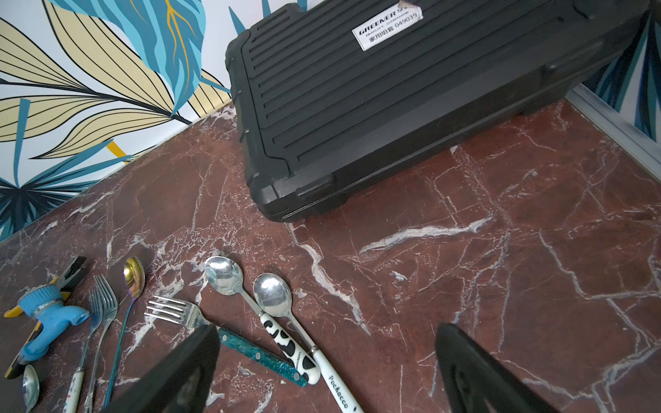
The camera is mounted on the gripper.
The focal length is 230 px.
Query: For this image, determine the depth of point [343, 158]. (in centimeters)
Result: It's 21.4 cm away.
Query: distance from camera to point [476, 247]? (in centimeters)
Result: Somewhere near 21.9 cm.
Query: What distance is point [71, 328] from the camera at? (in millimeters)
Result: 353 mm from the camera.
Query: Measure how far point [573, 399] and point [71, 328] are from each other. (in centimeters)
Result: Estimated: 59.9 cm.
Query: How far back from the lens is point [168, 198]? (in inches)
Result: Approximately 15.1 in.
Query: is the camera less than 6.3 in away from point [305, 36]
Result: Nope.
